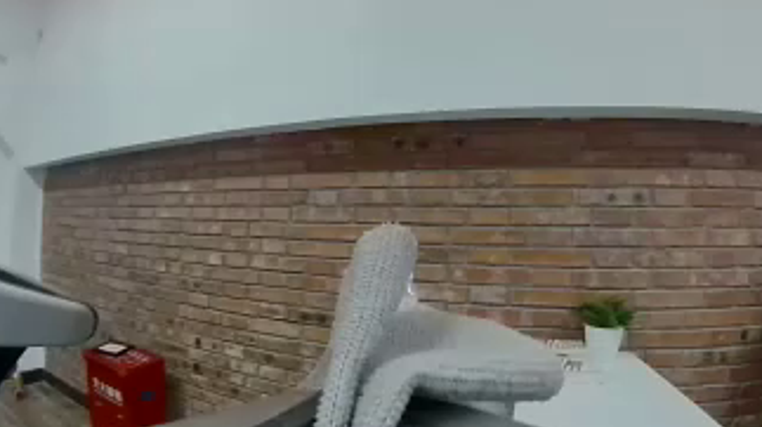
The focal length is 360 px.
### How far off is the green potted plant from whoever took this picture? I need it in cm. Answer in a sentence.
It's about 80.4 centimetres away.

